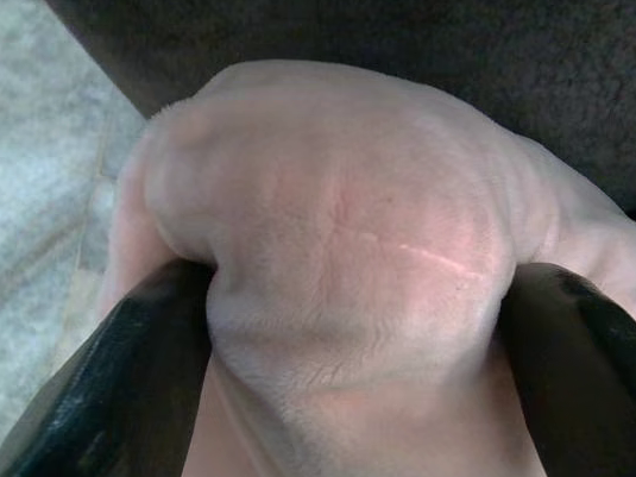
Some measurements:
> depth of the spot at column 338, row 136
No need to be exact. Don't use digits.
seven centimetres
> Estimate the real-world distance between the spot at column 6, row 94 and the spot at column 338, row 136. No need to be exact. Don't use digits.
forty-four centimetres
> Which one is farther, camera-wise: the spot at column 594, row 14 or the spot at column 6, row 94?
the spot at column 6, row 94
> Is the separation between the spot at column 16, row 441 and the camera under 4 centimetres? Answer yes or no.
no
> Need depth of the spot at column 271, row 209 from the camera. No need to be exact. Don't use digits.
seven centimetres
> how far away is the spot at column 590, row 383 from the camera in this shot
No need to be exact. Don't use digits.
seven centimetres
